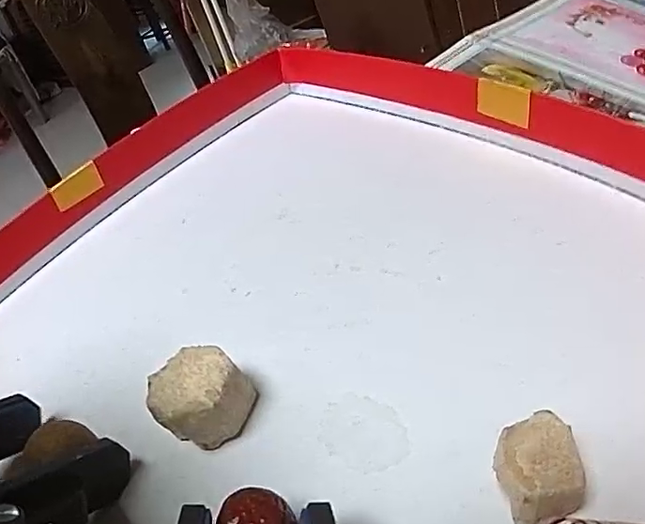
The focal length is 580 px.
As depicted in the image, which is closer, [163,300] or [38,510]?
[38,510]

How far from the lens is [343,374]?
16.3 cm

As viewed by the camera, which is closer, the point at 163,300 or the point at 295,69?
the point at 163,300

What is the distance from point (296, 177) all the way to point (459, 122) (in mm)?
77

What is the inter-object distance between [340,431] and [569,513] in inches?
2.52

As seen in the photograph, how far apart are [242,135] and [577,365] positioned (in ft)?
0.662

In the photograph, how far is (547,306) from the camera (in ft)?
0.550

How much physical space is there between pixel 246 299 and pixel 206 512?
0.318 ft

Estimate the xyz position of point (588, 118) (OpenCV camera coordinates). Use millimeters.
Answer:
(102, -59, 202)

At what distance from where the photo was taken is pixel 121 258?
0.234 metres

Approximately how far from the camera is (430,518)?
0.125 meters

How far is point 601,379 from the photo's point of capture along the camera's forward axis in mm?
144

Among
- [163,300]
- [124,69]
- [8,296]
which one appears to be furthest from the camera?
[124,69]

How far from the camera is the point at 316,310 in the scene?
0.185m

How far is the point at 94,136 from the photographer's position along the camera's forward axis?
2826mm

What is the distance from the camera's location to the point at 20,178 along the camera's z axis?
271.8 centimetres

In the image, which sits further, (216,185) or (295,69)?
(295,69)

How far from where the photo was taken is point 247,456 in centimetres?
14.8

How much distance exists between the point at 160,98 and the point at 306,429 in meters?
3.061

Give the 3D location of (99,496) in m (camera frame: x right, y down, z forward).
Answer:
(-0.060, 0.061, 0.137)

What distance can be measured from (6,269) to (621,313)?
0.245m

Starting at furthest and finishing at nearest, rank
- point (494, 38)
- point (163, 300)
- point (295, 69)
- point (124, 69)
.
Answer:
point (124, 69) → point (494, 38) → point (295, 69) → point (163, 300)

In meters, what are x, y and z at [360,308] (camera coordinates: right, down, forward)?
(0.012, 0.014, 0.182)
